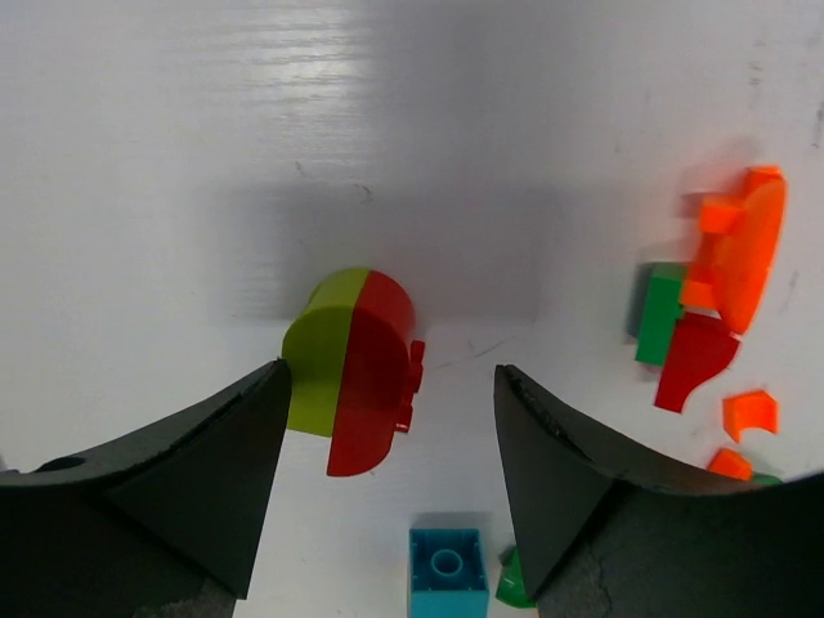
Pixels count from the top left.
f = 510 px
claw tip to the lime green lego at 316,341 distance (millimeters):
24
the teal-blue lego at 447,573 depth value (millimeters):
202
the teal-blue lego at 447,573 lateral position vs fingertips (millimeters):
right 21
